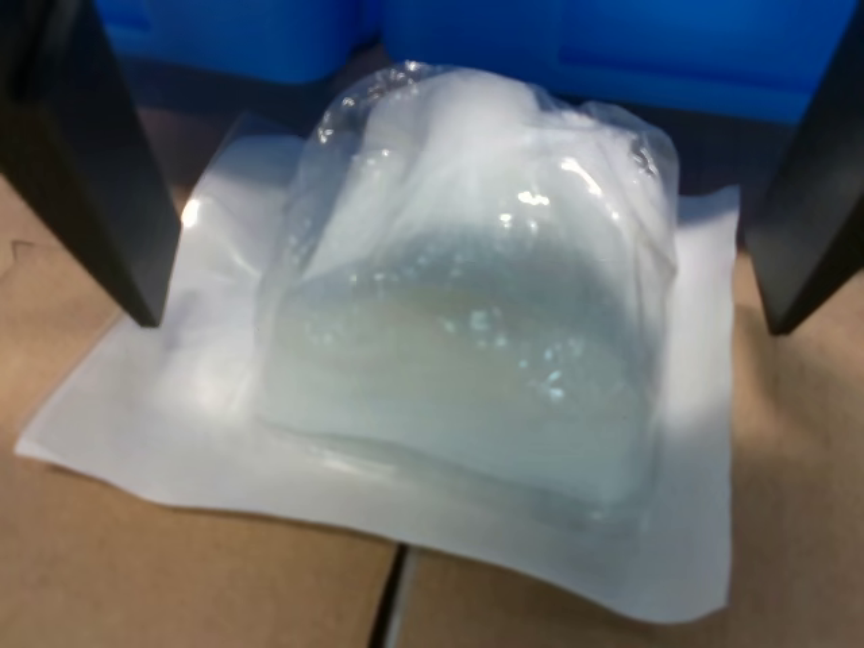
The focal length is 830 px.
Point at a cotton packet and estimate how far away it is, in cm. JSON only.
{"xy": [459, 312], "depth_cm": 9.1}
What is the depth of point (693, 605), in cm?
9.6
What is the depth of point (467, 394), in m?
0.10
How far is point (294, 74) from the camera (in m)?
0.14
